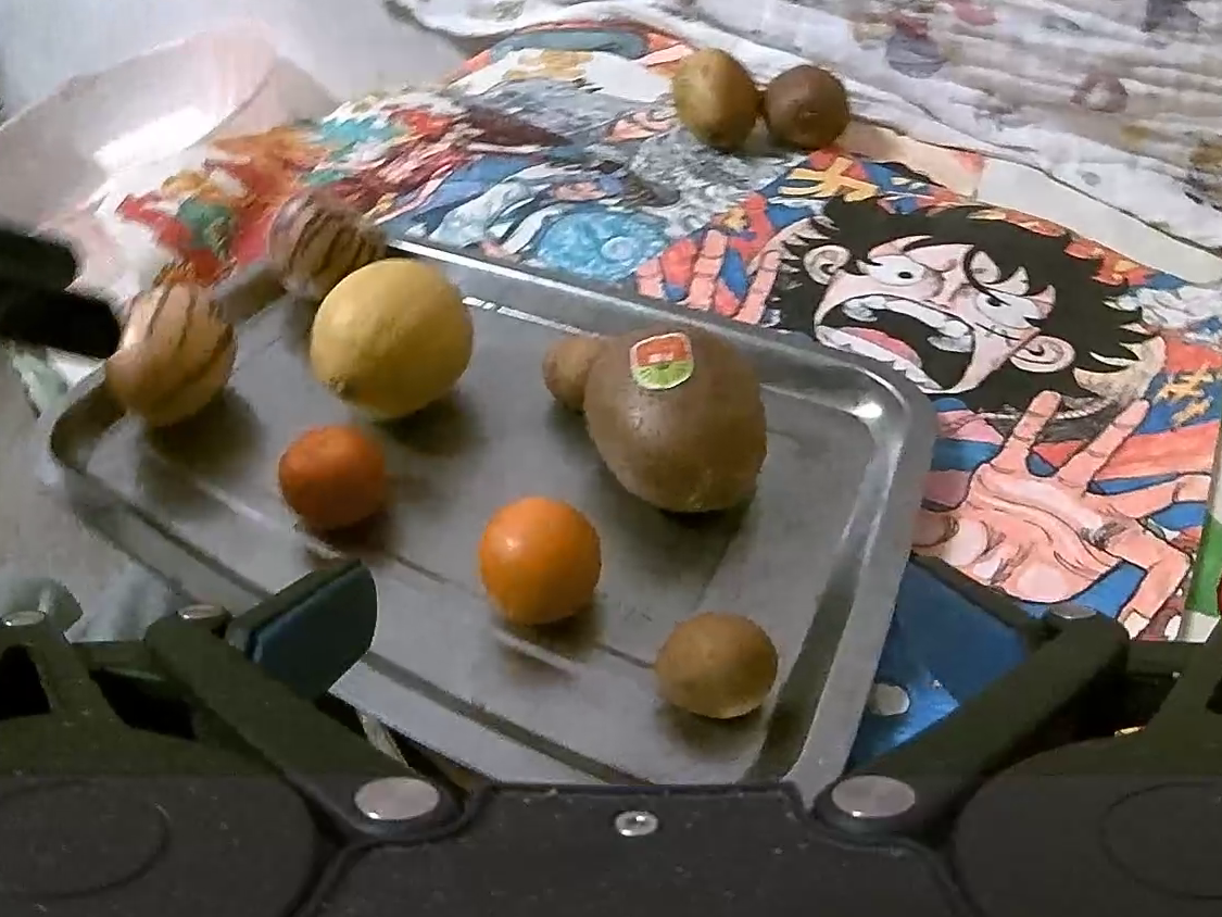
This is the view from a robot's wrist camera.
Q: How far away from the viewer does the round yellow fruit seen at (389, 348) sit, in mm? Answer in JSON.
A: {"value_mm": 263}
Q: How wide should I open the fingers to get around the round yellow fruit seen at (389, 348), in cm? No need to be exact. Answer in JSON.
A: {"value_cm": 6}
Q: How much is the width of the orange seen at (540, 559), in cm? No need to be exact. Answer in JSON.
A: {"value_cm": 3}
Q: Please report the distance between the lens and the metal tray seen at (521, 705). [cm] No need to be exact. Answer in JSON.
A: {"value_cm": 20}
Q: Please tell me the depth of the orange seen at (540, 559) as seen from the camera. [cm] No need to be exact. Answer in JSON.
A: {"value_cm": 21}
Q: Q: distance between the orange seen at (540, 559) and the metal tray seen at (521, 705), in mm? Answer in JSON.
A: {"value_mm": 41}
